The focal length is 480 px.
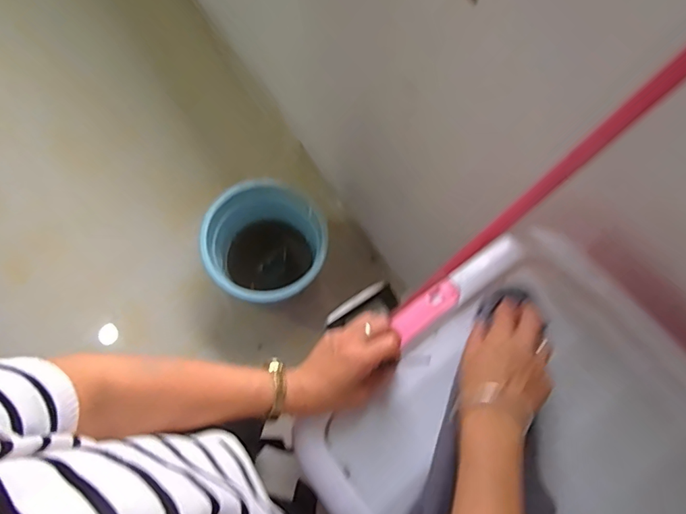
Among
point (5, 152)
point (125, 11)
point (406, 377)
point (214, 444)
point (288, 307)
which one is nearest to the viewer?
point (214, 444)

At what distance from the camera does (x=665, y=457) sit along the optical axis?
0.502 m

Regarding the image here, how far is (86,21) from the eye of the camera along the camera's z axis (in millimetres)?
2328

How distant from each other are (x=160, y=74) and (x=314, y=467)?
7.924ft

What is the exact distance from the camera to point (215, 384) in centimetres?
44.1

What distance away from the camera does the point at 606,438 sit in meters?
0.526

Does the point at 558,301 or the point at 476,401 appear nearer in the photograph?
the point at 476,401

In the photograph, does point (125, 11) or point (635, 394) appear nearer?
point (635, 394)

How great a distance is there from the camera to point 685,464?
19.48 inches

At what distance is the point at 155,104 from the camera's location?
8.008ft

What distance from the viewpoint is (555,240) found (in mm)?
592

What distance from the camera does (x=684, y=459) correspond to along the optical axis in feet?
1.626

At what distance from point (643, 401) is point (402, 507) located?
0.275 m

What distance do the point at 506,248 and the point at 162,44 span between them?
2.327m

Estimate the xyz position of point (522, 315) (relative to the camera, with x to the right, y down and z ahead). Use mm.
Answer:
(186, 62, 513)

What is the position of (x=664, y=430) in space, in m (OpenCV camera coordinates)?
(0.325, 0.176, 0.504)

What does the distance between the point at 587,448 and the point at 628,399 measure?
0.222 ft

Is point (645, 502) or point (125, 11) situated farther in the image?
point (125, 11)

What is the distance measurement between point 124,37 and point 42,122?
629 millimetres

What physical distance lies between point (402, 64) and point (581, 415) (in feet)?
1.903

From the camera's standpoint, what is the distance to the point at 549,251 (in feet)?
1.892

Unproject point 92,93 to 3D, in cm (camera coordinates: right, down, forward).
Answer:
(-130.3, -84.9, 244.6)

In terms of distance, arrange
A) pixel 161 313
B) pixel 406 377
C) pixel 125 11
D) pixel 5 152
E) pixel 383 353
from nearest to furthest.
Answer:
pixel 383 353, pixel 406 377, pixel 161 313, pixel 5 152, pixel 125 11
